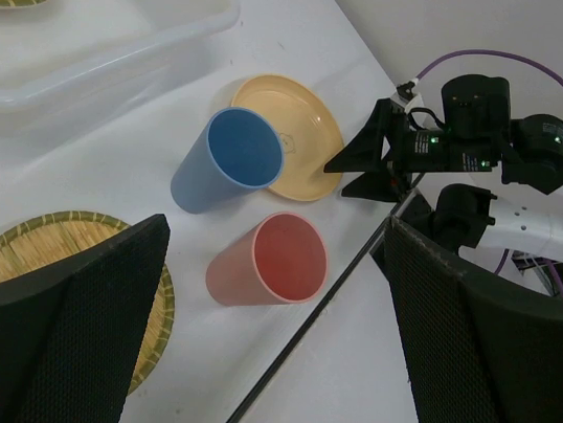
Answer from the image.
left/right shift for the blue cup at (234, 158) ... 2.3 inches to the left
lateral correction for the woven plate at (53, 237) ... Left
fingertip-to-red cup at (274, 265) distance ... 12.5 inches
